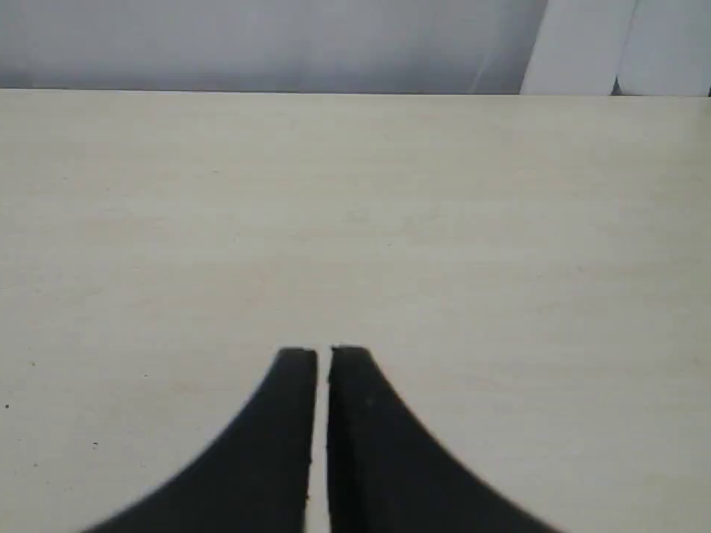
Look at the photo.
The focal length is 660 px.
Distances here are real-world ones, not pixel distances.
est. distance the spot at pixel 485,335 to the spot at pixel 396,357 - 5.8 cm
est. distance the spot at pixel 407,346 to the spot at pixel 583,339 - 10.4 cm
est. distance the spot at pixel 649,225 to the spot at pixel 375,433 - 48.1 cm
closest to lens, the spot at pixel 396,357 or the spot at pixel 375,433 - the spot at pixel 375,433
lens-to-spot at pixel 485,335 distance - 39.4 cm
